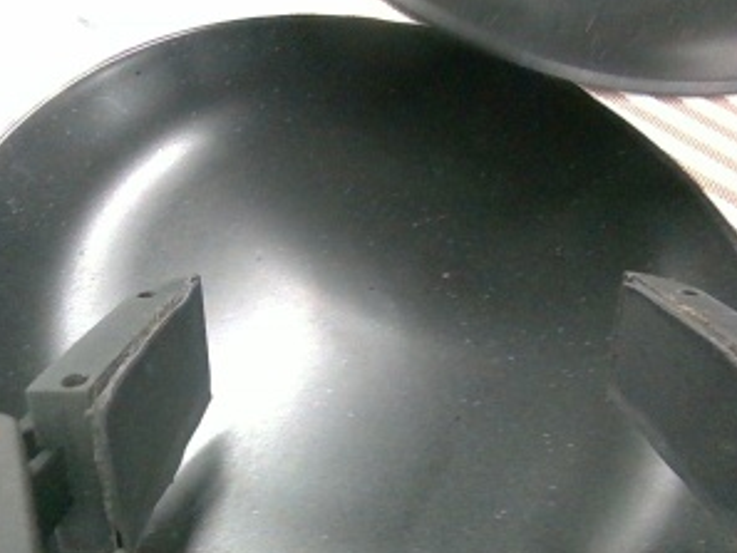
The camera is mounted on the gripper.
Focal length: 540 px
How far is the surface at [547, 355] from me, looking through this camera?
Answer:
6.0 in
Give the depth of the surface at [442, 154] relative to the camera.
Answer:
7.3 in
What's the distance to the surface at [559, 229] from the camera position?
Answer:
6.9 in
